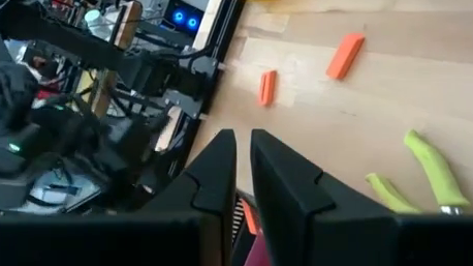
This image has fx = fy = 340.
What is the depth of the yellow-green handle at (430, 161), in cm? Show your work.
Actual size ≈ 7.0 cm
Endpoints: (413, 130), (455, 206)
Size in pixels = √((455 − 413)² + (206 − 130)²) = 87 px
Distance = focal length × actual size / size in pixels = 340 × 7.0 / 87 = 27.4 cm
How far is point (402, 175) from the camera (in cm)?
30.8
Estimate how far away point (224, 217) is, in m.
0.063
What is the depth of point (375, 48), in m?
0.377
